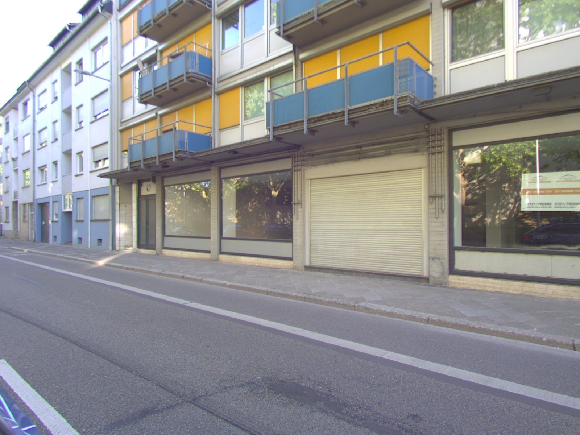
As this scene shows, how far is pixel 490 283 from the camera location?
734 cm

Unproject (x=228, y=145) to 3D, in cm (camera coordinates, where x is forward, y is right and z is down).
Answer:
(1285, -219, -249)

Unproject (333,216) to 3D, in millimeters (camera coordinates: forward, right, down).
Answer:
(9842, 1180, -34)

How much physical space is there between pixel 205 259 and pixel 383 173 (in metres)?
7.62

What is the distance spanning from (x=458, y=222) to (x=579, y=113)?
9.35ft

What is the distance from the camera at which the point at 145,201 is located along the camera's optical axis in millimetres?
16688

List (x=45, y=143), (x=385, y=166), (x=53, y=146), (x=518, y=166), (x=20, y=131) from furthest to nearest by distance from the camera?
1. (x=20, y=131)
2. (x=45, y=143)
3. (x=53, y=146)
4. (x=518, y=166)
5. (x=385, y=166)

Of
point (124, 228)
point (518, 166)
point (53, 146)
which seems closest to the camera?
point (518, 166)

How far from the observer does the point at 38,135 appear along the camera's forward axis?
28.4 meters

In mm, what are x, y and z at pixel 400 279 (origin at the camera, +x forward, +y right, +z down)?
(8569, 2606, 1424)

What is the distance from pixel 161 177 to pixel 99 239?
23.4ft

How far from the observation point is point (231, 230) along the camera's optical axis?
1350 cm

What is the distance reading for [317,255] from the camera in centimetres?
1019

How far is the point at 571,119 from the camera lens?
652cm

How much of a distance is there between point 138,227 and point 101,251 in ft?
12.5

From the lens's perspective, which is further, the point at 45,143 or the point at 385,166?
the point at 45,143

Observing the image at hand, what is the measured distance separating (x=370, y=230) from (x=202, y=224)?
10.3 m

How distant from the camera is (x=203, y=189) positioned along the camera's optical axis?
55.8 ft

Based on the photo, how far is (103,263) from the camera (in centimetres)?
1424

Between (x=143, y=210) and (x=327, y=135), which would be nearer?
(x=327, y=135)

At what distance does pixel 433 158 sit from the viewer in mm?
8007

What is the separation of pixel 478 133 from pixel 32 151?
33.1 meters

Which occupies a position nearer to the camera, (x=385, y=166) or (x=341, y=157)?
(x=385, y=166)
